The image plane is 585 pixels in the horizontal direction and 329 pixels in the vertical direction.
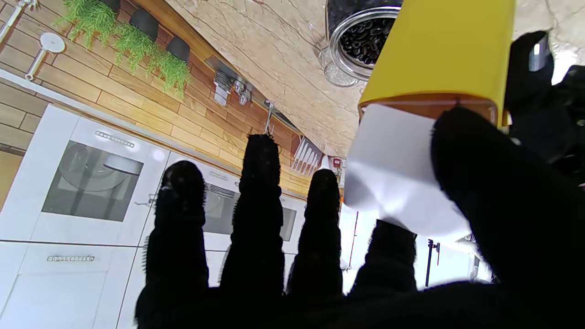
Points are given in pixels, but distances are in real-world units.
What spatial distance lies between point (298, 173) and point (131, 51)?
2.206 feet

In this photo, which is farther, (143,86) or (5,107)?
(143,86)

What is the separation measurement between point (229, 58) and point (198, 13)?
0.394 ft

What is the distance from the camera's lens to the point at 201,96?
0.635 meters

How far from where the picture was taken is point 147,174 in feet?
1.708

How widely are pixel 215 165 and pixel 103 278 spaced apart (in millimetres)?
328

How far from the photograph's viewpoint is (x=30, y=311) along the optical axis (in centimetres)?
36.7

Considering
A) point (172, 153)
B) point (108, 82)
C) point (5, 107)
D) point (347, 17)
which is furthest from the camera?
point (172, 153)

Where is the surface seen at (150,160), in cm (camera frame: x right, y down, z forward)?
(-29.9, -0.7, 52.4)

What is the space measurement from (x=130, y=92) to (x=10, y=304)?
383mm

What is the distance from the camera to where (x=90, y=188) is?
438 millimetres

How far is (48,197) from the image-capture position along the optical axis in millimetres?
388

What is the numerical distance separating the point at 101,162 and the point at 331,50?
1.491ft

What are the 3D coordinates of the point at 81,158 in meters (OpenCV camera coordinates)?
(-0.365, -0.009, 0.427)

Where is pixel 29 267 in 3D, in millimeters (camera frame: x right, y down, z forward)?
(-395, 156, 367)

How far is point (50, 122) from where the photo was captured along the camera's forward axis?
0.393 meters

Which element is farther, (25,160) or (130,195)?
(130,195)

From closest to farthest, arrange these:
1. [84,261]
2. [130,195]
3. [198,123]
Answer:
[84,261] → [130,195] → [198,123]

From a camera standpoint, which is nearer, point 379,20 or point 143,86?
point 379,20

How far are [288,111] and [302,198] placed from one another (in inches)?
16.38

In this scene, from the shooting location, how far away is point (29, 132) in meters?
0.372

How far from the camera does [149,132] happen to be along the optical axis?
52.1 cm

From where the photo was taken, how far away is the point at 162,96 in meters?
0.545
